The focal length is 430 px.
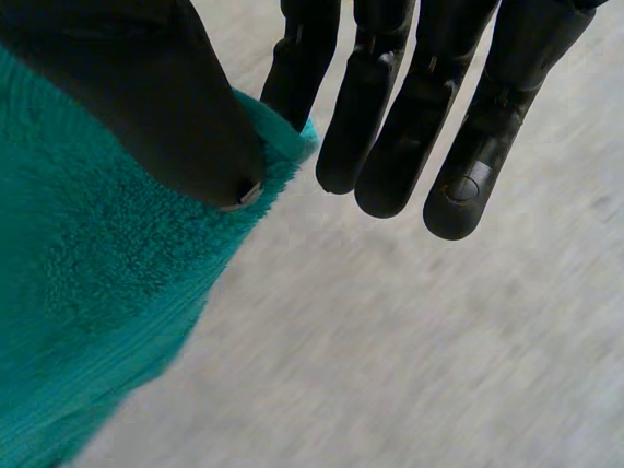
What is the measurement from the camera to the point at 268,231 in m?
0.550

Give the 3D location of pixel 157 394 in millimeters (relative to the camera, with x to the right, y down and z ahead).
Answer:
(-177, 184, 498)

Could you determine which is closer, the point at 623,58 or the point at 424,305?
the point at 424,305

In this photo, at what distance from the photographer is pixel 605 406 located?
1.756 ft

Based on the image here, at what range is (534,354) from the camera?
543mm

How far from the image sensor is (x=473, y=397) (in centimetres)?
52.5

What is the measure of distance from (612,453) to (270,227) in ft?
1.663

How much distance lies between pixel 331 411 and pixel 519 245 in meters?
0.328

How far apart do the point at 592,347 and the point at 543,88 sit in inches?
14.74

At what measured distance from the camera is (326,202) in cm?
56.5

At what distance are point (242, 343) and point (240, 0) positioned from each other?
48.4cm

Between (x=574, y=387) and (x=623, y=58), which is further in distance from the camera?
(x=623, y=58)

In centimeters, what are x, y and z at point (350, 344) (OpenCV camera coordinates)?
(4.7, 13.5, 52.7)

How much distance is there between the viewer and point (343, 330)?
0.530 meters

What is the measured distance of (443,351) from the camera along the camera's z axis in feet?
1.755

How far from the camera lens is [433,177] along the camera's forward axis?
58.6 centimetres

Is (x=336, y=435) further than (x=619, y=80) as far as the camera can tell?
No

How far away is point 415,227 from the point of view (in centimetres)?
56.7

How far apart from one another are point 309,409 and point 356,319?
0.119 meters

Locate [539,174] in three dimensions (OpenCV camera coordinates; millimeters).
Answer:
(322, -84, 599)

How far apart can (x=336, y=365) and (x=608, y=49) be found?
25.06 inches
